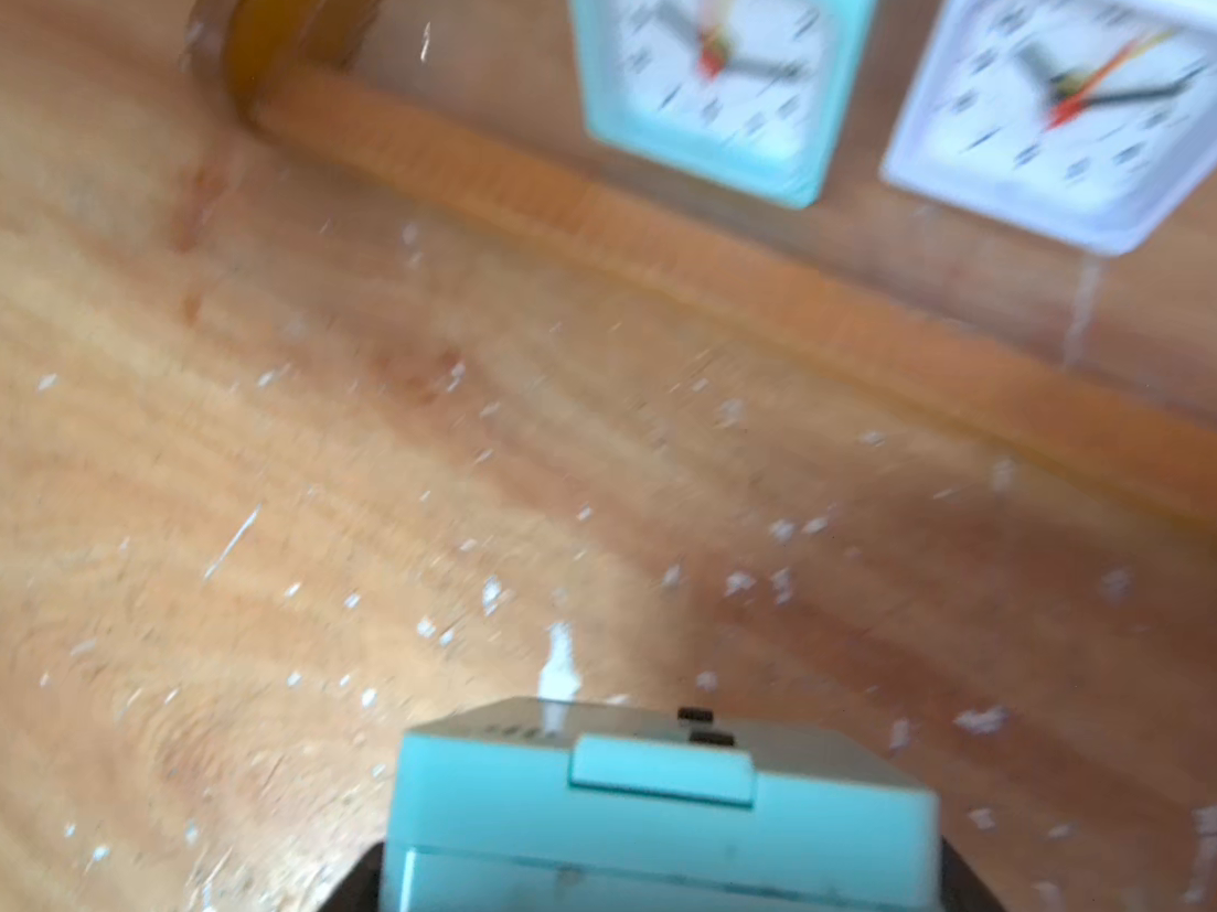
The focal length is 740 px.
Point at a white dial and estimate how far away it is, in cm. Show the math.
Pixel: (717, 39)
Opposite edges: (607, 21), (822, 88)
Size in the image = √((822 − 607)² + (88 − 21)²) = 225 px
Physical size ≈ 4.7 cm
Distance from the camera = focal length × physical size ÷ size in the image = 740 × 4.7 ÷ 225 = 15.5 cm
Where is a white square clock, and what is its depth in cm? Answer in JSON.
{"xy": [1137, 15], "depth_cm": 13.1}
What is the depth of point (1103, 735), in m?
0.174
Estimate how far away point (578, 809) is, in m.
0.078
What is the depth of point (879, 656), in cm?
18.1
